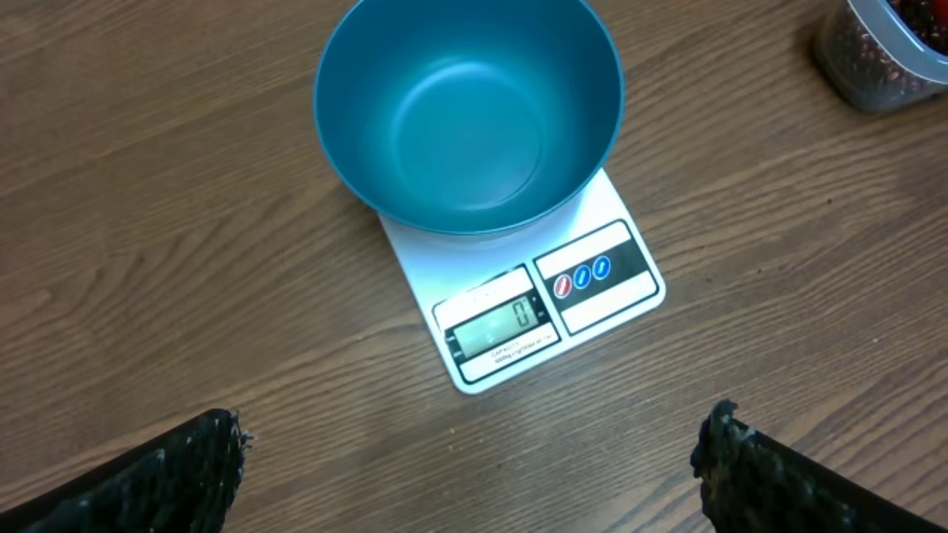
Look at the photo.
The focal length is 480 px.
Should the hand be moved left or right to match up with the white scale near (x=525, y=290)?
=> right
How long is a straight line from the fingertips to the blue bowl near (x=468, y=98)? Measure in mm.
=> 273
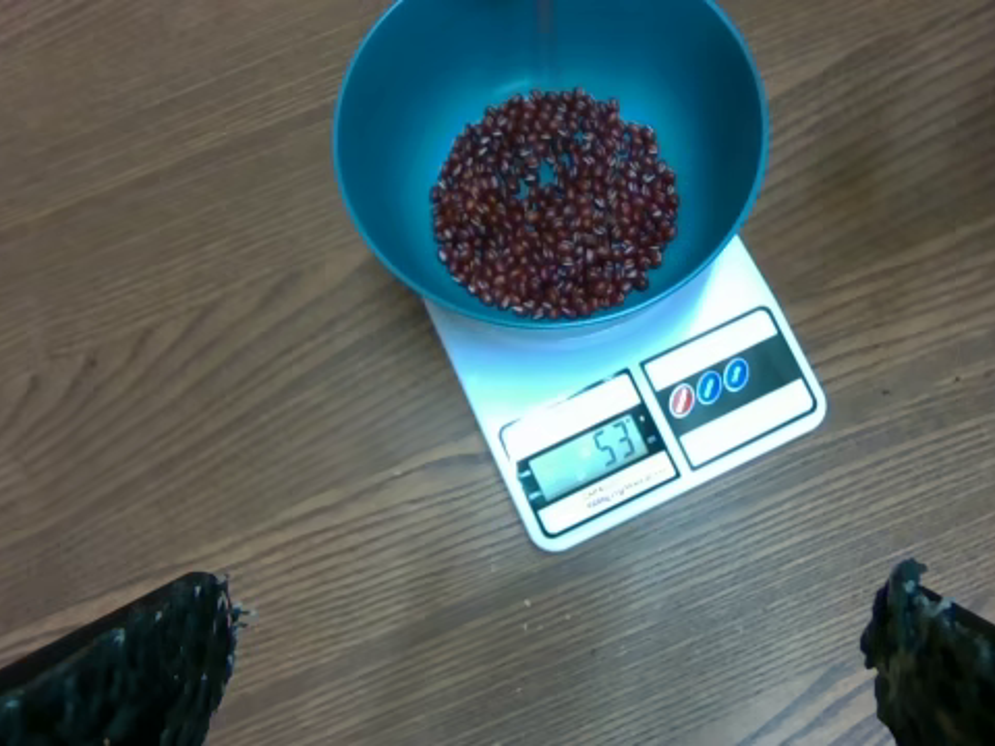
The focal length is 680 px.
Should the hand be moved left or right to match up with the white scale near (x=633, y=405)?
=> right
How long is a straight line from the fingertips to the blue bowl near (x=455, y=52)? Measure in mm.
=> 272
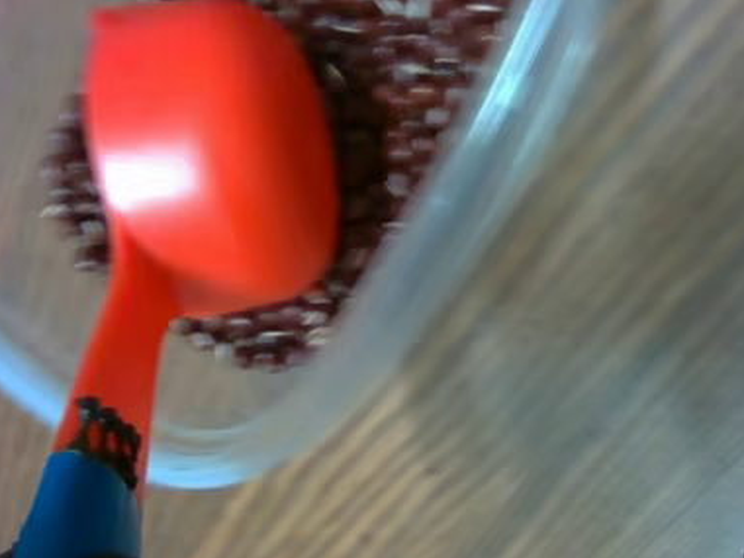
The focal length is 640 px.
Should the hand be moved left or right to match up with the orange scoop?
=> left
